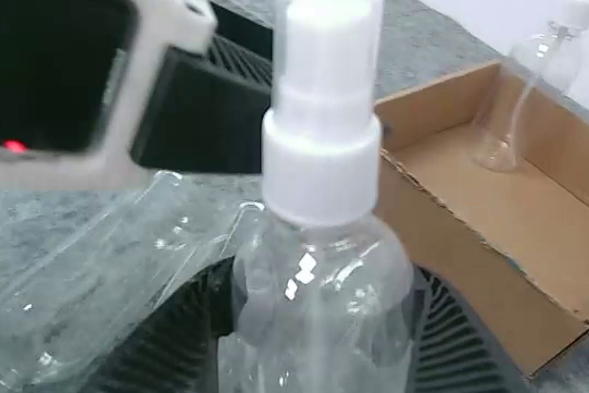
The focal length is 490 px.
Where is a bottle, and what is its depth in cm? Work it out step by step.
Location: (549, 58)
Edge pixels: (520, 42), (574, 79)
Apparent span = sqrt((574 - 520)^2 + (79 - 42)^2) = 65 px
Real span ≈ 4.0 cm
Depth = focal length * real span / apparent span = 490 * 4.0 / 65 = 30.2 cm
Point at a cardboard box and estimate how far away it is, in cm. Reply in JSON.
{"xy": [544, 244], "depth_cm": 30.8}
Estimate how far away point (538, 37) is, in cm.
30.3
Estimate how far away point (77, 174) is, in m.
0.091
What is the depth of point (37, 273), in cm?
22.0
